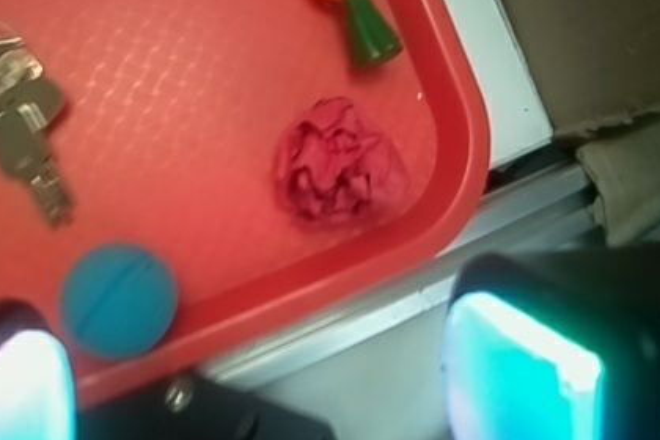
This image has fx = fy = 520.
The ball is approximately 3.9 cm in width.
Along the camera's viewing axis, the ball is 17.5 cm out.
